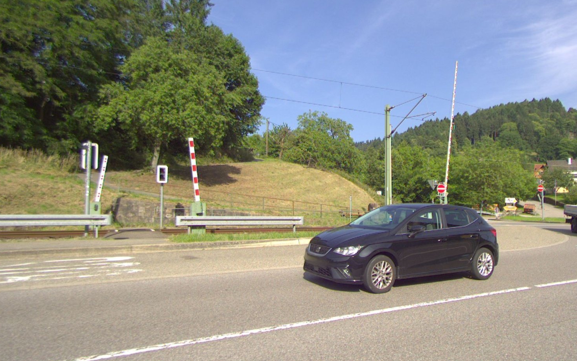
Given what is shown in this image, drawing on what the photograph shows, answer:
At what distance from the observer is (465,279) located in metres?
7.02

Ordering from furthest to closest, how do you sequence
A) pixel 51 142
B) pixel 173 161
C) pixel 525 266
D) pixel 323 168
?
pixel 323 168
pixel 173 161
pixel 51 142
pixel 525 266

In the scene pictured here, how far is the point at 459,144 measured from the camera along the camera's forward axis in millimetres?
64302

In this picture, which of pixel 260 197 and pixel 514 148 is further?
pixel 514 148

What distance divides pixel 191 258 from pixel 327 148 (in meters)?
48.9

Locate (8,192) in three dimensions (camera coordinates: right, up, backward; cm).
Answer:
(-1321, -57, -1925)

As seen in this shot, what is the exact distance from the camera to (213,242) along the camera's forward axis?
11.3 meters

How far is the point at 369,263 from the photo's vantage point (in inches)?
251

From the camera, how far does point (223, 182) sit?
30.1m

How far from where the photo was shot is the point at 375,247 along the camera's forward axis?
6393mm

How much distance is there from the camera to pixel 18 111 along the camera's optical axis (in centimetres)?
2473

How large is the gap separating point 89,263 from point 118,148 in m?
27.8

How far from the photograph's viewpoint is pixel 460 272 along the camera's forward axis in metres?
7.71

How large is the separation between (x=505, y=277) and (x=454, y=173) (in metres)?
67.6

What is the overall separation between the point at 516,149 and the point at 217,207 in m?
58.4

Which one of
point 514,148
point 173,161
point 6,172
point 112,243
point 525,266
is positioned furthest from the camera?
point 514,148

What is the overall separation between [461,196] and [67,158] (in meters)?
63.3

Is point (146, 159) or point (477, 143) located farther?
point (477, 143)

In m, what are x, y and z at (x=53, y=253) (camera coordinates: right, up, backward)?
(-5.57, -1.67, -9.57)

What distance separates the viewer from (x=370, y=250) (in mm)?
6651

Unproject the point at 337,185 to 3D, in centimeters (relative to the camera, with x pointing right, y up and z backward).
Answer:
(503, -43, -3929)

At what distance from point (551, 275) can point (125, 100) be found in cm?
2445
